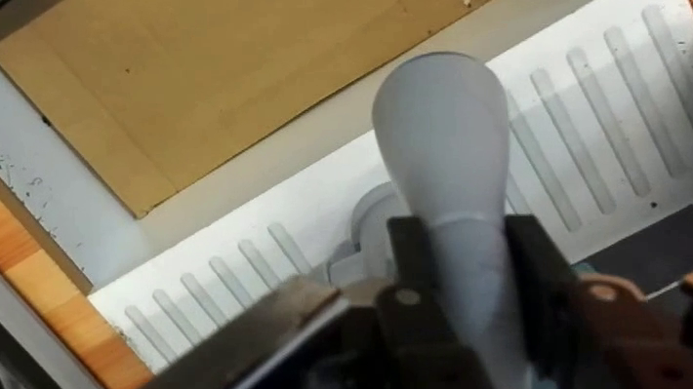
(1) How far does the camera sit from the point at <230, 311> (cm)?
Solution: 36.6 centimeters.
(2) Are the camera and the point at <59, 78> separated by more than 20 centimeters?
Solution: Yep.
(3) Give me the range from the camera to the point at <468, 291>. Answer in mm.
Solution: 142 millimeters.
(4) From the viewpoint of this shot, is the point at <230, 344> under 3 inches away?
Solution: Nope.
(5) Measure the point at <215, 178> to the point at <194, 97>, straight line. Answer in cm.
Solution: 4.8 centimeters.
